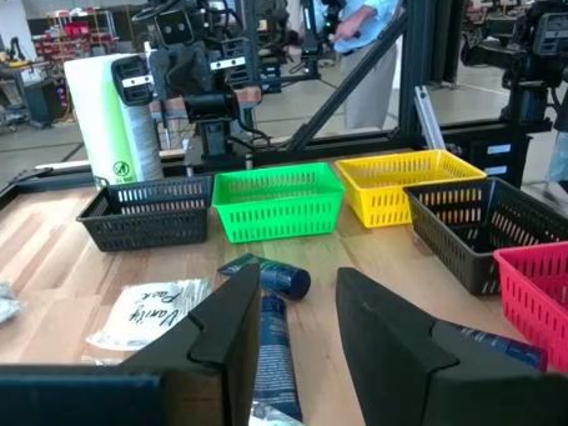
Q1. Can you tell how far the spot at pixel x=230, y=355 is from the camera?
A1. 2.5 inches.

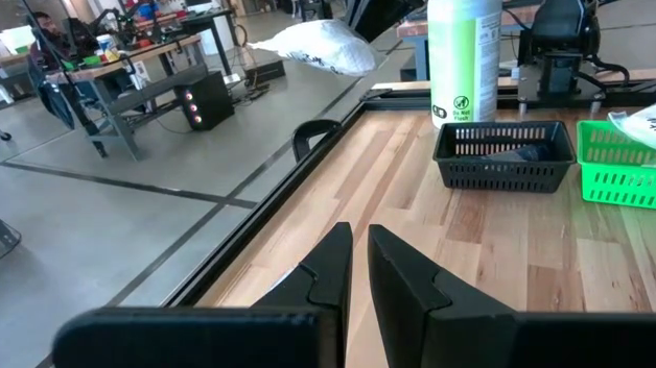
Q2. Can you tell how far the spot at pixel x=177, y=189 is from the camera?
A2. 100.8 inches.

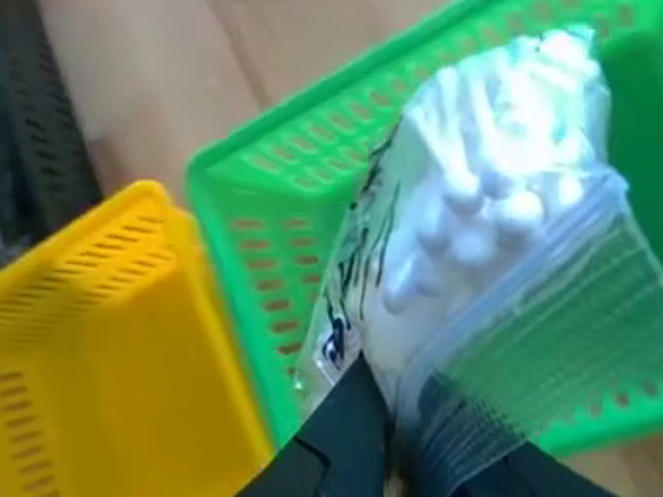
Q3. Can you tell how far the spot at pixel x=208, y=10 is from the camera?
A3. 10.5 inches.

